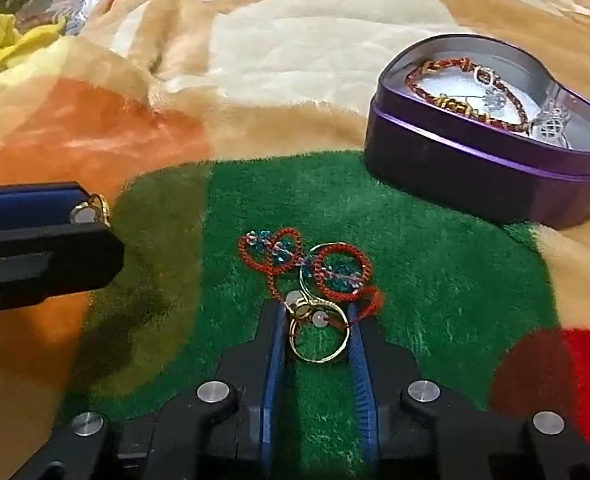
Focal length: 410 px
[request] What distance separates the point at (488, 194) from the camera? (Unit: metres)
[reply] Close to 0.128 metres.
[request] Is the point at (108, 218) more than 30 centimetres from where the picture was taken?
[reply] no
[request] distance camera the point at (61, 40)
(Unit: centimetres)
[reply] Maybe 19.1 centimetres.
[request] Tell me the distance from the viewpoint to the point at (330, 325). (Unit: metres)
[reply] 0.119 metres or so.
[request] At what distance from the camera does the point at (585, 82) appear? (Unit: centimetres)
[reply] Looks like 18.2 centimetres.
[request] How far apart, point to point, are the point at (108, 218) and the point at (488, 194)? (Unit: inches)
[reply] Approximately 5.1 inches.
